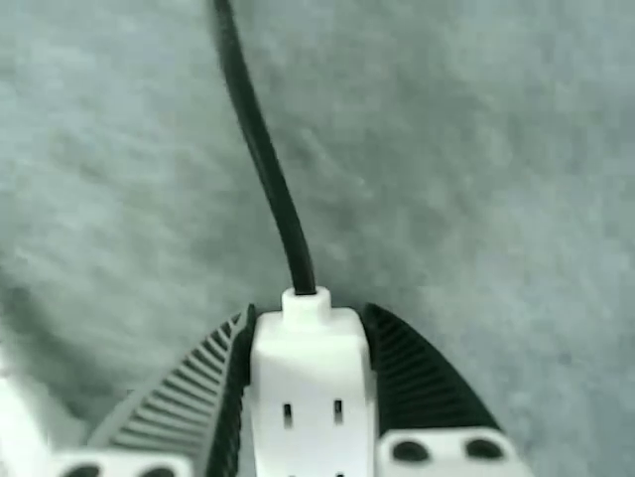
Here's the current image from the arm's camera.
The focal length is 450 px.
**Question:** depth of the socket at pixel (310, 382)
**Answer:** 0.099 meters

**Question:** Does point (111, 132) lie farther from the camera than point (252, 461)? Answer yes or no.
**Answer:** no

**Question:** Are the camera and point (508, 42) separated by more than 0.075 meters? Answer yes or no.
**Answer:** yes

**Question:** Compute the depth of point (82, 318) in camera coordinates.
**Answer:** 0.114 meters

